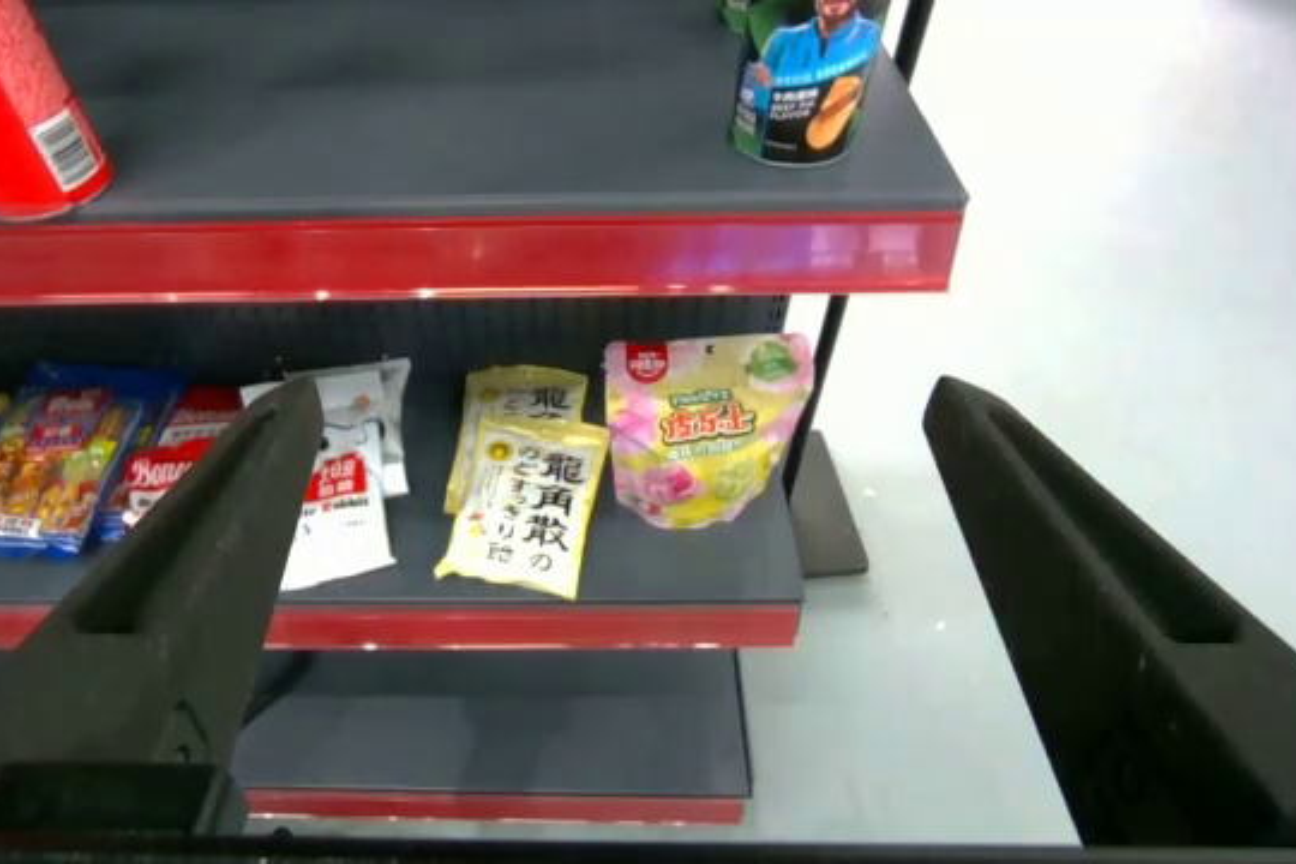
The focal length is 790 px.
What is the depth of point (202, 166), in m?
0.431
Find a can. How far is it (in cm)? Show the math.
Position in the image: (814, 37)
Opposite edges: (739, 69), (865, 87)
Span in pixels = √((865 − 739)² + (87 − 69)²) = 127 px
True span ≈ 6.2 cm
Depth = focal length × true span / span in pixels = 790 × 6.2 / 127 = 38.6 cm
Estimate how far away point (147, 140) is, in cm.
45.6
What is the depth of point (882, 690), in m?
1.305
